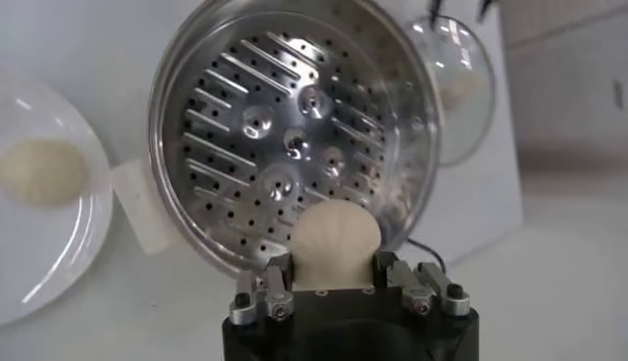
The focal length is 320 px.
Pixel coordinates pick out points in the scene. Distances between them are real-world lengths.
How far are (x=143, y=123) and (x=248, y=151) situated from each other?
195mm

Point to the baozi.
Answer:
(336, 244)

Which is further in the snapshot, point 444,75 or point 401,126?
point 444,75

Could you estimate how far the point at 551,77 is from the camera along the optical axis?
87.8cm

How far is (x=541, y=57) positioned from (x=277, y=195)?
36.36 inches

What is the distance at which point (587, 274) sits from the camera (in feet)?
1.79

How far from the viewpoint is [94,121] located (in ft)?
1.38

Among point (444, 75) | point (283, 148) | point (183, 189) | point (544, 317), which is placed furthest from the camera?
point (444, 75)

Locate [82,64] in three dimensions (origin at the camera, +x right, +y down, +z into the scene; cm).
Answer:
(-29.9, -15.7, 40.9)

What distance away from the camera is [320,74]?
0.38 metres

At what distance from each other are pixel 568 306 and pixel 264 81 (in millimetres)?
549

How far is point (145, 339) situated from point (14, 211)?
0.802 feet

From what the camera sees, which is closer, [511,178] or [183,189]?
[183,189]

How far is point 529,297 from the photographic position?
526 millimetres

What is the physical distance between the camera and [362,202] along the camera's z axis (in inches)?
16.38

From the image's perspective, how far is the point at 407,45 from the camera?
1.127 feet

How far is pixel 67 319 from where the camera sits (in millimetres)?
433

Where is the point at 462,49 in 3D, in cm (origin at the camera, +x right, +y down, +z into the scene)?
(28.8, -27.1, 63.4)
